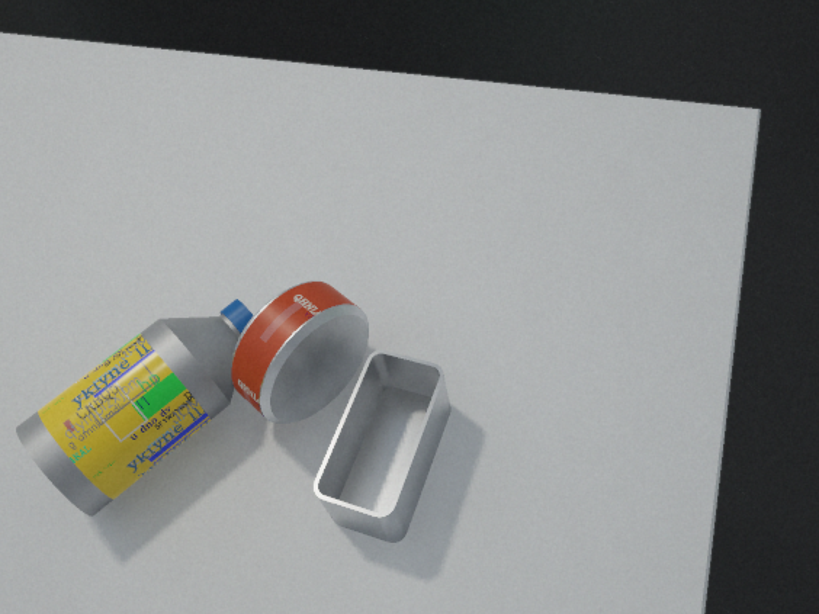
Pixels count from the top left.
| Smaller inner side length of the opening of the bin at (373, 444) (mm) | 42 mm |
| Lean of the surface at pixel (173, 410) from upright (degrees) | 29° |
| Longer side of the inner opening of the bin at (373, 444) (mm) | 90 mm |
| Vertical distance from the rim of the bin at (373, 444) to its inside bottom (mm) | 44 mm |
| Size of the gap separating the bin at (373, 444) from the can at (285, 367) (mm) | 17 mm |
